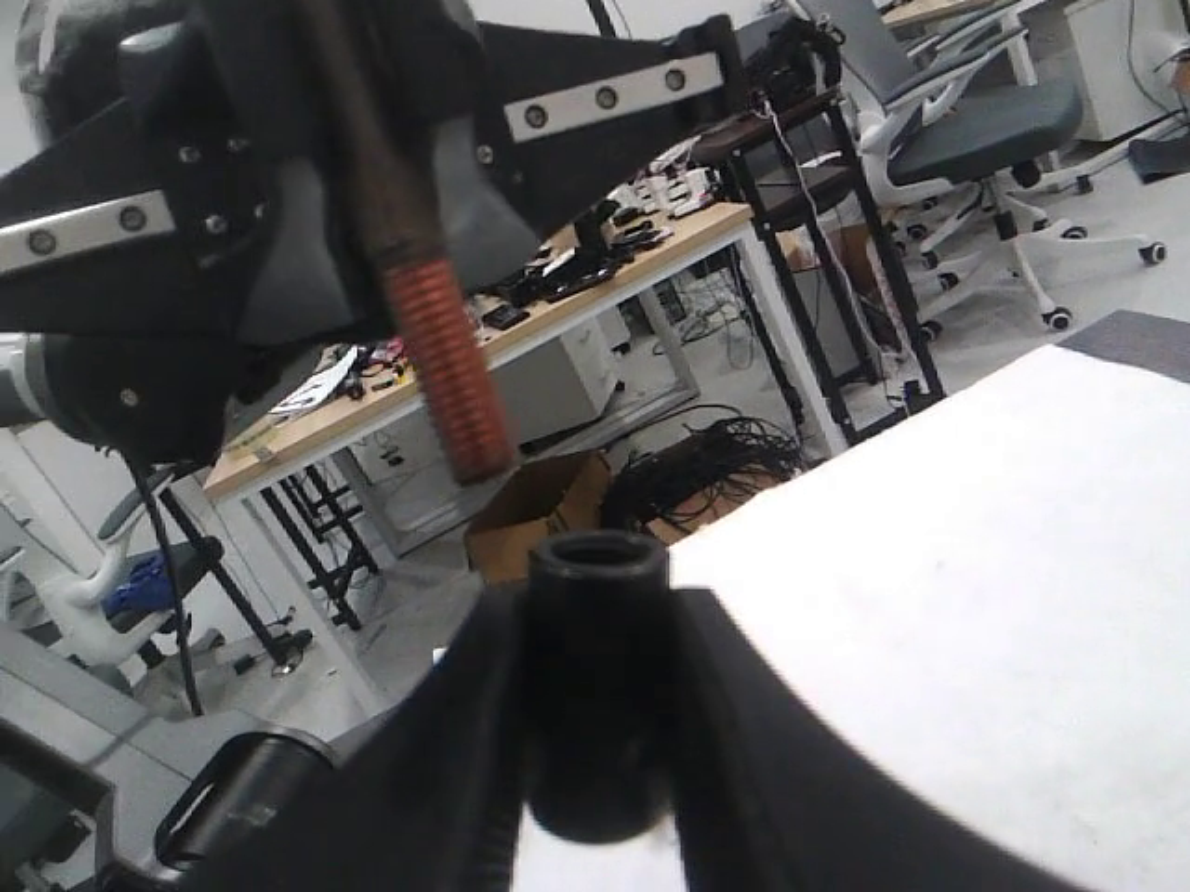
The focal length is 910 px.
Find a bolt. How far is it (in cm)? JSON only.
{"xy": [43, 242], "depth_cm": 16.4}
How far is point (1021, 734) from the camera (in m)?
0.46
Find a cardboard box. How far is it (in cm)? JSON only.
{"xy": [551, 497], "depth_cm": 223.0}
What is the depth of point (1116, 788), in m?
0.41
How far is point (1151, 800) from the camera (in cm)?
40.2
